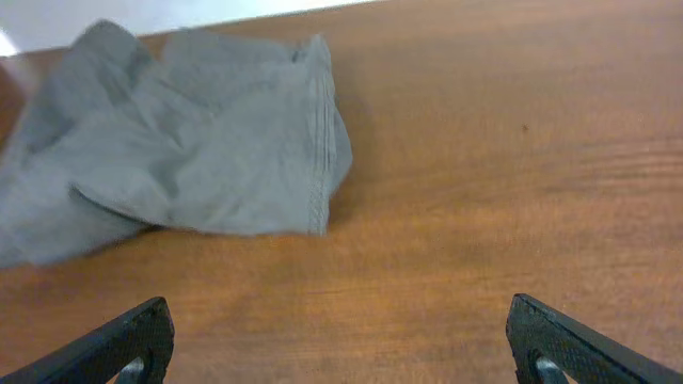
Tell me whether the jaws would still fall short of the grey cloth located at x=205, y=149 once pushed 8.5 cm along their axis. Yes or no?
yes
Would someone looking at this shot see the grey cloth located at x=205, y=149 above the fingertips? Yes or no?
Yes.
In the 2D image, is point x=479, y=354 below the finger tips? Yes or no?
Yes.
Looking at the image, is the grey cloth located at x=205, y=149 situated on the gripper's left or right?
Going by the photo, left.
